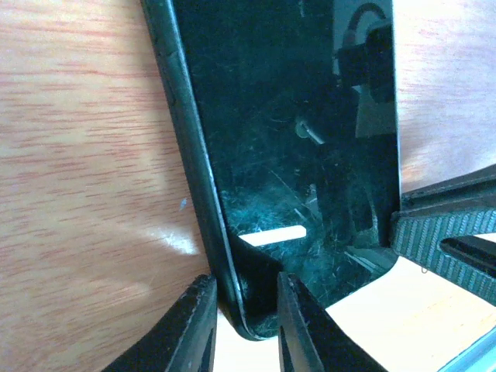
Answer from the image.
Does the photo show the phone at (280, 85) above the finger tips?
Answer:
Yes.
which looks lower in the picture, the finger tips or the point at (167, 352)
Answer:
The point at (167, 352).
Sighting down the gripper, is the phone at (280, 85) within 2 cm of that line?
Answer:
No.
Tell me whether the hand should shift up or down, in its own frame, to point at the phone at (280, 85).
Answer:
up
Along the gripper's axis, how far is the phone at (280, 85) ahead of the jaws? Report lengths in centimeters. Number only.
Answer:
1.9
